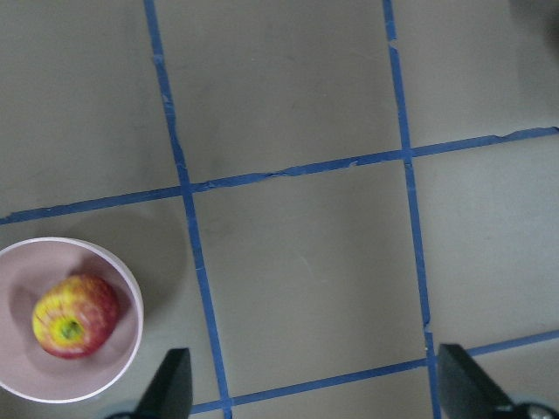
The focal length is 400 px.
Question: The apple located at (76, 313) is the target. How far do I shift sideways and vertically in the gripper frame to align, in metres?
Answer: left: 0.194, then down: 0.052

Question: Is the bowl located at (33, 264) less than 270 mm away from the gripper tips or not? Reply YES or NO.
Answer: NO

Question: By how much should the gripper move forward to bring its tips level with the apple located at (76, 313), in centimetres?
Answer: 19.3

